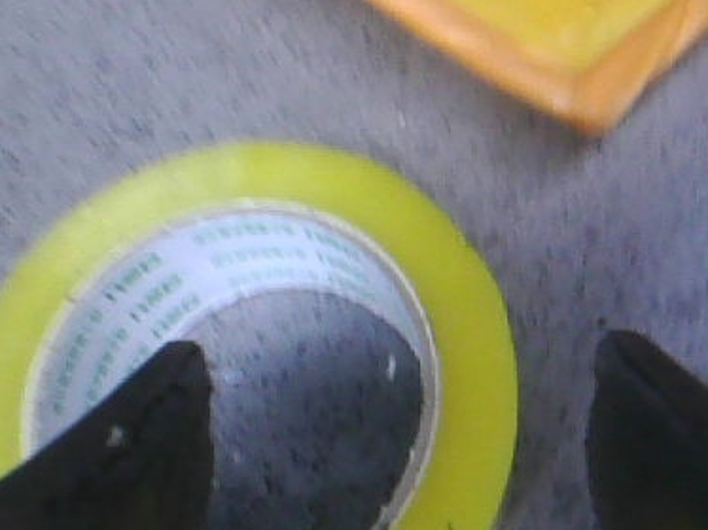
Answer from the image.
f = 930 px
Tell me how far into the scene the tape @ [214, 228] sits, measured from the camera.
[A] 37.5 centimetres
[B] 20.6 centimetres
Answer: [B] 20.6 centimetres
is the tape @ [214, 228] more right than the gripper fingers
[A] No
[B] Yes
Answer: [A] No
